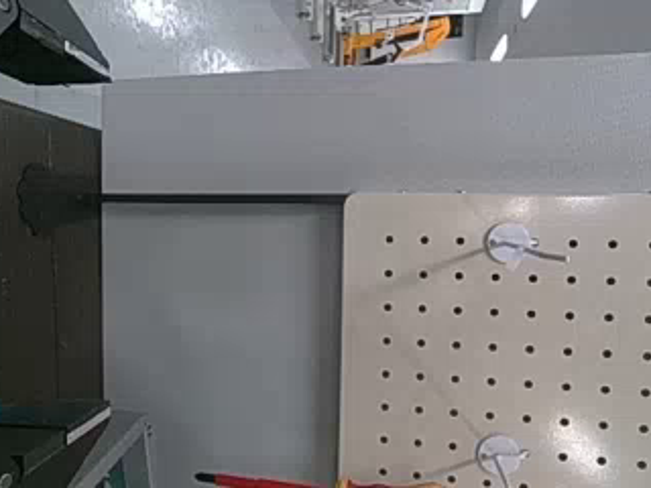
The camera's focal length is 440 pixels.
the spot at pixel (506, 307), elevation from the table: 2.7 cm
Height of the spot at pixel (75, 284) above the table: 2.9 cm
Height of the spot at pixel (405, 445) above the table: 3.1 cm
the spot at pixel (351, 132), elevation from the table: 0.0 cm
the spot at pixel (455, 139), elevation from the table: 0.0 cm
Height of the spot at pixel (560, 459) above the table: 3.1 cm
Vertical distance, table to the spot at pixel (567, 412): 3.0 cm
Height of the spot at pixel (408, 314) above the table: 2.7 cm
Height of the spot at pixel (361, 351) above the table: 2.9 cm
